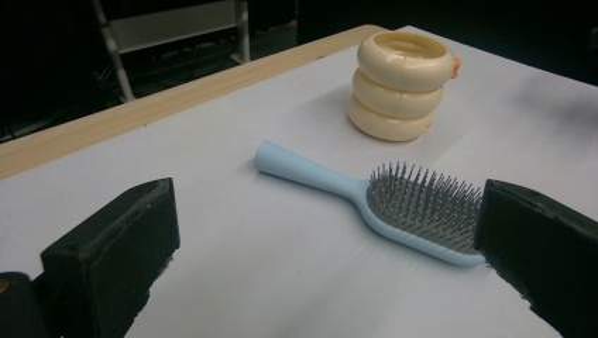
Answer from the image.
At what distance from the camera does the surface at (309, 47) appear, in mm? 608mm.
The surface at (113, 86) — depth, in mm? 1600mm.
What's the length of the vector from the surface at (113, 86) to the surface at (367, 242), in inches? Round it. 69in.
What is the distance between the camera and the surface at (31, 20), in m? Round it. 1.06m.
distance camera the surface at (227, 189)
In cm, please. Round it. 29cm.
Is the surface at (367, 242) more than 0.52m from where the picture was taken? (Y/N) N.
